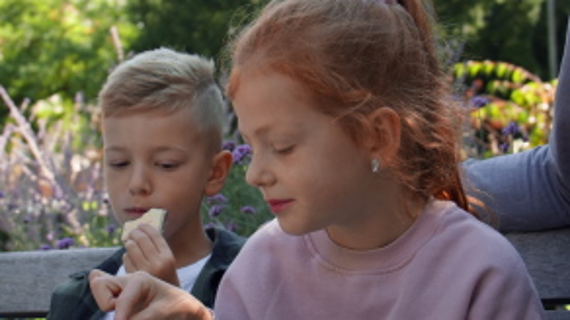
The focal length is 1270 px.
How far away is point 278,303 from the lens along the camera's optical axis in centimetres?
237

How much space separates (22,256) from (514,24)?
18.6m

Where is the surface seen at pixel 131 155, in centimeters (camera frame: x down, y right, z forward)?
(-1, -34, 278)

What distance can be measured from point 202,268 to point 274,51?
0.72 meters

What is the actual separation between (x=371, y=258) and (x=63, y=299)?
0.84m

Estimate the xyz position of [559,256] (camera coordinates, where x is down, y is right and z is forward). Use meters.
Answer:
(0.21, 0.58, 2.73)

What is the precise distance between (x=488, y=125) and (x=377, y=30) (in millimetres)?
3187

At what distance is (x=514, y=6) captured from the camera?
833 inches

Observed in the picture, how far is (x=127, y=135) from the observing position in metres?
2.77

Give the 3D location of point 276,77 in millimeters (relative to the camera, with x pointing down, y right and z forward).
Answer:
(-145, -15, 2213)

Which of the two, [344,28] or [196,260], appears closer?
[344,28]

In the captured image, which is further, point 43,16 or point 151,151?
point 43,16

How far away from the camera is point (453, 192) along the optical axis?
2416mm

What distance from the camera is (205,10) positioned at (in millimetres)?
19388

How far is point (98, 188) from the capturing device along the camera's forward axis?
16.1ft

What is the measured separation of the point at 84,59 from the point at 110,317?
2041 centimetres

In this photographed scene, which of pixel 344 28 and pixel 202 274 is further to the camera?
pixel 202 274

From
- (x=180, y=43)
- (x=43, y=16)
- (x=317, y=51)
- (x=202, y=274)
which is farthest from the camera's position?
(x=43, y=16)

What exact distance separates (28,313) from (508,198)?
4.43 feet

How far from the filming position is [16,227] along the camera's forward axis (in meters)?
4.54

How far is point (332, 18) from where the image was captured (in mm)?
2272

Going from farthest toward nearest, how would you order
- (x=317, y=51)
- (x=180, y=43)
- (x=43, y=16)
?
(x=43, y=16), (x=180, y=43), (x=317, y=51)

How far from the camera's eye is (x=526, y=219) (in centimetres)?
267
